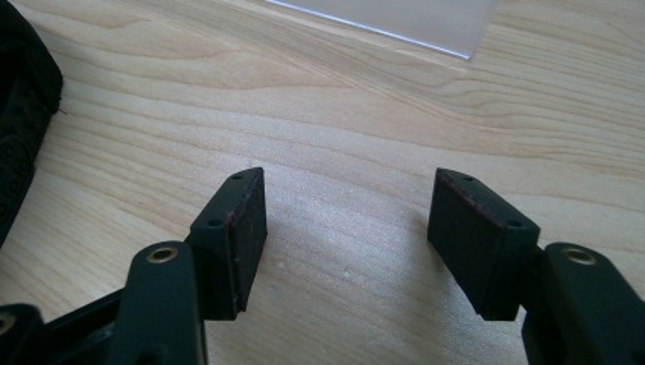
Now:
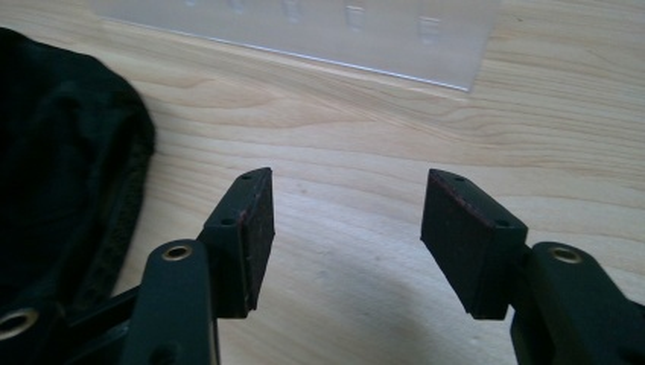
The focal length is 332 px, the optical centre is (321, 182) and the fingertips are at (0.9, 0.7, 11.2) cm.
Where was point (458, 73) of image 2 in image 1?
[459, 37]
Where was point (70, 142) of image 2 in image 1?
out of view
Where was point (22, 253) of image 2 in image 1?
out of view
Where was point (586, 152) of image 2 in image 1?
[605, 145]
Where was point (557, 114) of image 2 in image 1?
[572, 96]
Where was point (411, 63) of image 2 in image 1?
[403, 18]
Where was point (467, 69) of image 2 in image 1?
[471, 33]
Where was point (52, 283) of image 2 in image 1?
out of view
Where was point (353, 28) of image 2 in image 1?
out of view
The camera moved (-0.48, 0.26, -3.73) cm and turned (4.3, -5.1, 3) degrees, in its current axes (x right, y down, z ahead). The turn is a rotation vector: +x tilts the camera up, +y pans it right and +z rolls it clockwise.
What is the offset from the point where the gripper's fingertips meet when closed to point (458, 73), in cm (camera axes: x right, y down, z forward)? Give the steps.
In image 1: (459, 37)
Lens distortion: small
Corrected for the turn = (459, 37) rotated by (-4.3, 5.1, -3) degrees = (483, 53)
Shift in x = 483 - 458 = 25 px
Pixels from centre = 483 - 321 = 162 px
Depth = (focal length × move right - pixels from centre × move ahead) / shift = (332 × (-0.48) - 162 × (-3.73)) / 25 = (-159.36 - (-604.26)) / 25 = 444.9 / 25 = 17.8 cm
Right of the camera = (x - centre x) × depth / focal length = (458 - 321) × 17.8 / 332 = 7.3 cm
Down from the camera = (y - centre y) × depth / focal length = (73 - 182) × 17.8 / 332 = -5.8 cm
Offset = (right, down, depth) - fingertips = (7.3, -5.8, 17.8) - (0.9, 0.7, 11.2) = (6.4, -6.5, 6.6) cm
Between the fingers? no
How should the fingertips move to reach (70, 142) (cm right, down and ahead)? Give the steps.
In image 1: out of view, so can't triangulate
Depth by eye ≈ 16.2 cm
Right of the camera ≈ -12.4 cm
Down from the camera ≈ -2.0 cm
Offset = (right, down, depth) - fingertips = (-12.4, -2.0, 16.2) - (0.9, 0.7, 11.2) = (-13.3, -2.7, 5.0) cm
Between the fingers? no
